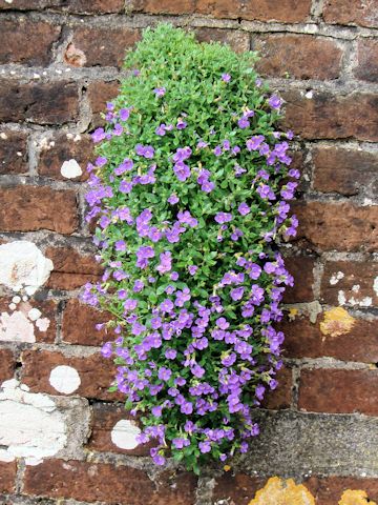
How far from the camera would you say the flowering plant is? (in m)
1.87 meters.
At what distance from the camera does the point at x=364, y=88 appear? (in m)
2.06 meters.
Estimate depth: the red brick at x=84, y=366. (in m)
2.13 meters.
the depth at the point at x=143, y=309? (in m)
1.88 meters.
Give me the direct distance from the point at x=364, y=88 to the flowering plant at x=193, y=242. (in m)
0.48 meters.
